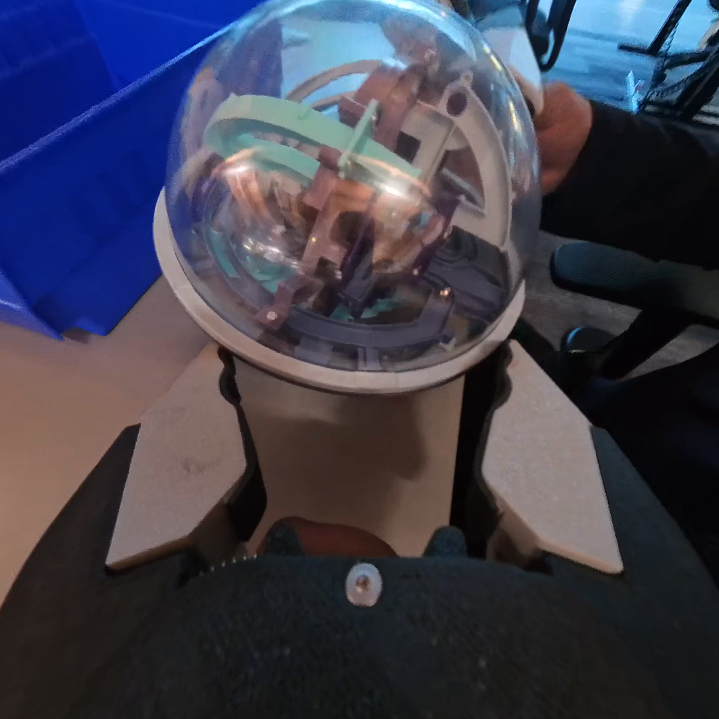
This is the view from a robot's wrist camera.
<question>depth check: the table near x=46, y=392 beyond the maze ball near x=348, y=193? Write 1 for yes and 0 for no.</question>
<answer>1</answer>
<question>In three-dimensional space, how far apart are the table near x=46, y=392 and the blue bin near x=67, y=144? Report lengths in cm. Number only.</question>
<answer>13.5</answer>
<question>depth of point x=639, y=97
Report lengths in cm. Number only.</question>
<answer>221.0</answer>
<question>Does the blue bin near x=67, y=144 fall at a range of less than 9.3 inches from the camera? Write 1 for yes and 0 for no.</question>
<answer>1</answer>
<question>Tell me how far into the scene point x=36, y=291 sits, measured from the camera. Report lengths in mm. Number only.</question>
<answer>160</answer>
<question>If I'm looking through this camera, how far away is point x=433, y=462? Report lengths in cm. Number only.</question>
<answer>18.1</answer>
